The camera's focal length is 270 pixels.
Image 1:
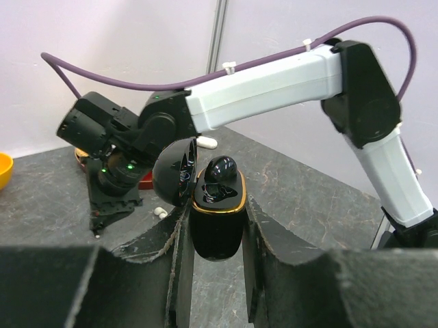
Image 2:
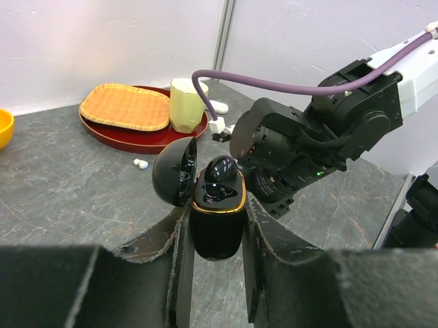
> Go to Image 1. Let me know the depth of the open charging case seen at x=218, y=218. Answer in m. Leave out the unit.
0.107
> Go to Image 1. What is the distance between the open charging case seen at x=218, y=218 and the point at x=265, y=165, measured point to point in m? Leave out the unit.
0.706
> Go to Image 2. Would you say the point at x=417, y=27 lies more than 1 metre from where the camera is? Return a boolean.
false
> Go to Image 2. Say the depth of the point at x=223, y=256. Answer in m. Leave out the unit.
0.126
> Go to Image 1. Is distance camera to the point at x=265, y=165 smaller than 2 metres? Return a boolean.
true
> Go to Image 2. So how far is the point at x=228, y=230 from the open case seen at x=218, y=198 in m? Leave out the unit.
0.015
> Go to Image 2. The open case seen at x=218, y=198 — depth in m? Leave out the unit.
0.116
